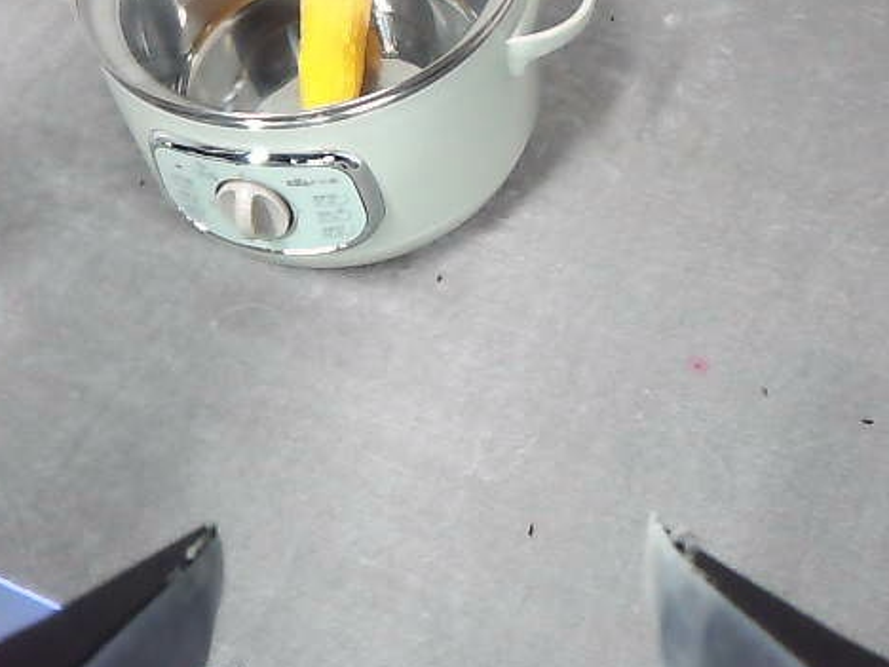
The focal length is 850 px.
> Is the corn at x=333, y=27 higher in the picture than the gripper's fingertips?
Yes.
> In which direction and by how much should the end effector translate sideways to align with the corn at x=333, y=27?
Lining my fingers up with the corn at x=333, y=27 takes a sideways move of 6.5 centimetres left.
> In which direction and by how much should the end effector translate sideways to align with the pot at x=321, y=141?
Lining my fingers up with the pot at x=321, y=141 takes a sideways move of 6.0 centimetres left.
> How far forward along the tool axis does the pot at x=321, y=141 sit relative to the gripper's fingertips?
The approach depth from the fingertips to the pot at x=321, y=141 is about 30.8 centimetres.
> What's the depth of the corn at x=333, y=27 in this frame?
From where the picture was taken, the corn at x=333, y=27 is about 49.5 centimetres away.
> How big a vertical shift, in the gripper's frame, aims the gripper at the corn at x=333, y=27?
In the wrist view, the vertical jog that puts the tool tip in line with the corn at x=333, y=27 is 8.4 centimetres up.
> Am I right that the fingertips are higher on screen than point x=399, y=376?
No.
